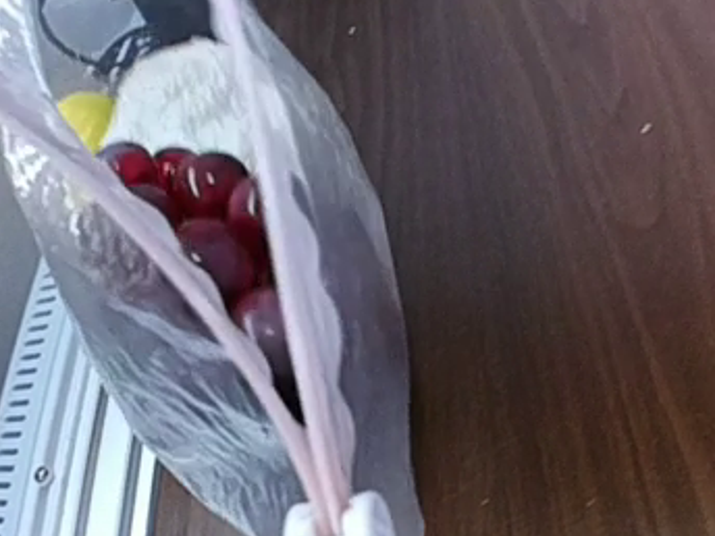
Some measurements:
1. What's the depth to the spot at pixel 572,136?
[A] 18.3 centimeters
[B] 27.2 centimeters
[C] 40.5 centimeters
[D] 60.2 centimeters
C
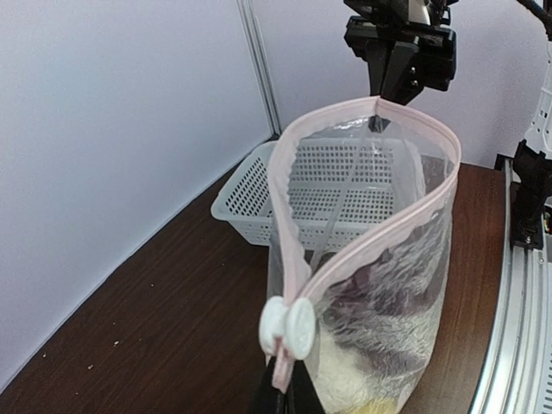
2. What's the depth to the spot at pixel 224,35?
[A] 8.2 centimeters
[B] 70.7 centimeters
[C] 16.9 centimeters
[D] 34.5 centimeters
B
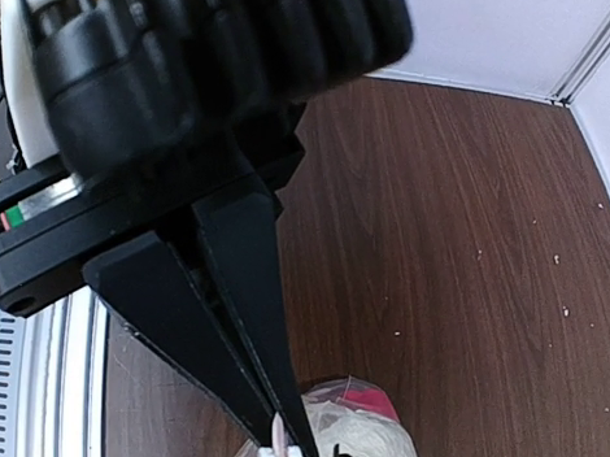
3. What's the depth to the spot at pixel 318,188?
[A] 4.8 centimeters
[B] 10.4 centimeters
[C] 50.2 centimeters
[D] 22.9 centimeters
C
